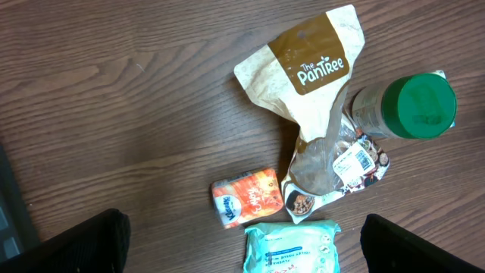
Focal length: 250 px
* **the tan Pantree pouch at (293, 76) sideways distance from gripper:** Right by 0.048m.
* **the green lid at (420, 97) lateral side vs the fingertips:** Right.
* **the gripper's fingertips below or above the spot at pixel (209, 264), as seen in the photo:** Above.
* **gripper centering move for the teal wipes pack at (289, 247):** Right by 0.055m, down by 0.175m.
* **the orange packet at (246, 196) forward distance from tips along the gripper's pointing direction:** 0.153m.
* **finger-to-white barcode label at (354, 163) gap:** 0.240m.
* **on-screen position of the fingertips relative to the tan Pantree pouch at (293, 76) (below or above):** Below.
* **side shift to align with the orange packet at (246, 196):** Right by 0.004m.
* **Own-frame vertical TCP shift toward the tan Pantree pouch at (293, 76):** Up.
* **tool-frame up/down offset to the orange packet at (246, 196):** Down by 0.113m.
